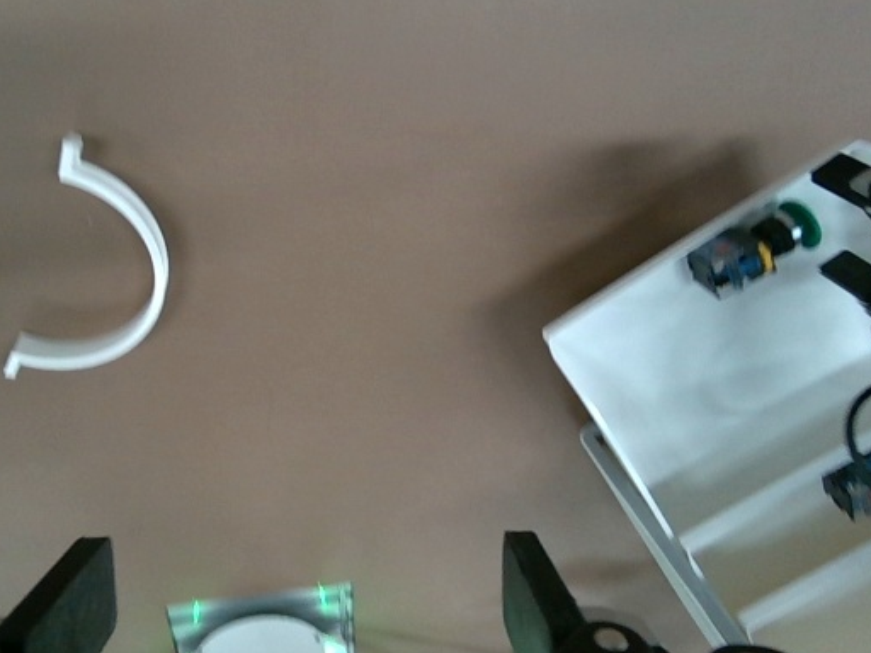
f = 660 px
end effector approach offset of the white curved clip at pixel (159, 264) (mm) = 321
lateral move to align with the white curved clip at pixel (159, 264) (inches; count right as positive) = -5.2
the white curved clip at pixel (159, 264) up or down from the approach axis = up
